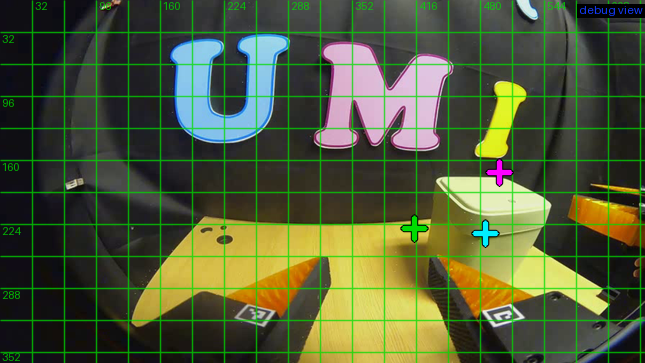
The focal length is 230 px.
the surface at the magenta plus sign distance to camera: 65.5 cm.
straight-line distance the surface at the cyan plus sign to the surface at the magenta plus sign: 54.3 cm.
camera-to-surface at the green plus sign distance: 72.5 cm.
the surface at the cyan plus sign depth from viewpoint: 29.2 cm.
